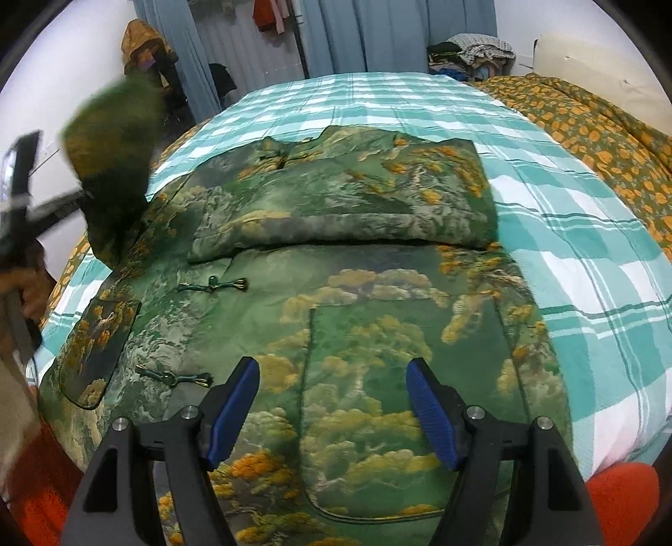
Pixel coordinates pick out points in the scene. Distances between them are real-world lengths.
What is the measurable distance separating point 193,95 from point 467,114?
247.1 centimetres

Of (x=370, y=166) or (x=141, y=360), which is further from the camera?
(x=370, y=166)

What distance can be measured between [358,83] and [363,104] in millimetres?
521

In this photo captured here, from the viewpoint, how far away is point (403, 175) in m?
0.27

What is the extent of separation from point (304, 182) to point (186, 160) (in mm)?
566

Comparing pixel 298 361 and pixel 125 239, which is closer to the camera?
pixel 298 361

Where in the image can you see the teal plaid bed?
(588, 261)

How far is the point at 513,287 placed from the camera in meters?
0.17

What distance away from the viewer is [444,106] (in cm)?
61.3

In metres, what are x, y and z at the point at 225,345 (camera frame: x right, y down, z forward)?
(-0.076, 0.040, 0.173)

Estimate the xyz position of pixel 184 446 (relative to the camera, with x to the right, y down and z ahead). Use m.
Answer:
(-0.043, 0.045, 0.056)

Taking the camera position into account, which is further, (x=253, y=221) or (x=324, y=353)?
(x=253, y=221)

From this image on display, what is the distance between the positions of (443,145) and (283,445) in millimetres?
376

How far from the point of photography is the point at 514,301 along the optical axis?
0.534ft

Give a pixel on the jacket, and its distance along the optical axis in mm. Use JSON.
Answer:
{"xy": [336, 318], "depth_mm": 176}

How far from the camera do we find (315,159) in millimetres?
358

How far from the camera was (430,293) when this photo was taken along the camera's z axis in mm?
180

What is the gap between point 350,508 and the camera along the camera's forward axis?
103 millimetres

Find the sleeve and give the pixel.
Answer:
(111, 167)

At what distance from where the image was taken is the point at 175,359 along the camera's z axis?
0.564 feet
